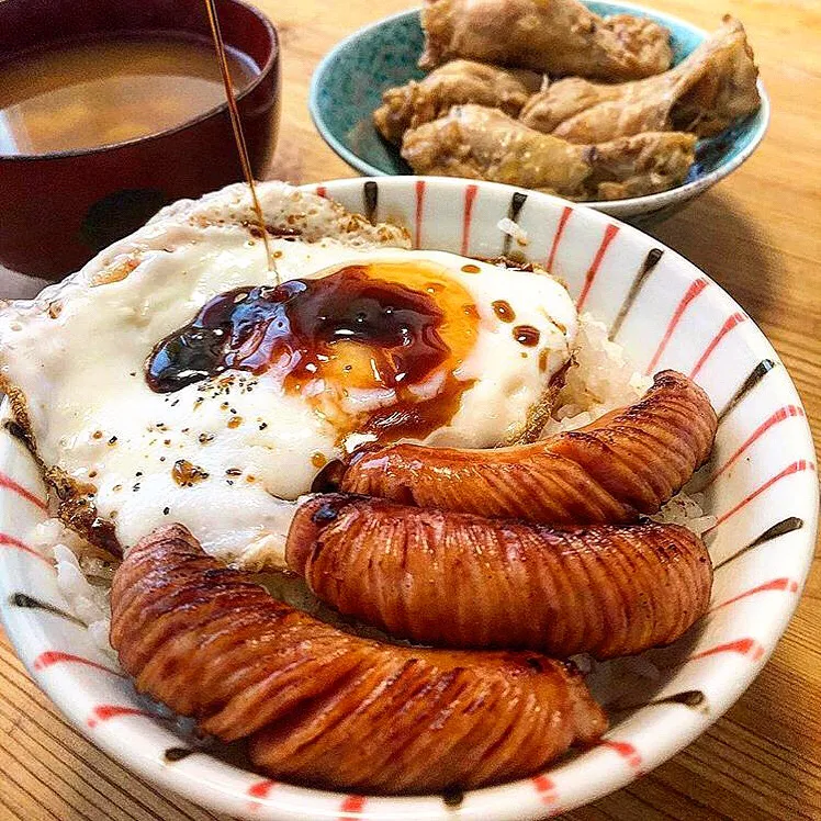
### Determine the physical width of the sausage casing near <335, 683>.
0.029 meters

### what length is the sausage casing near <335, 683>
0.095 meters

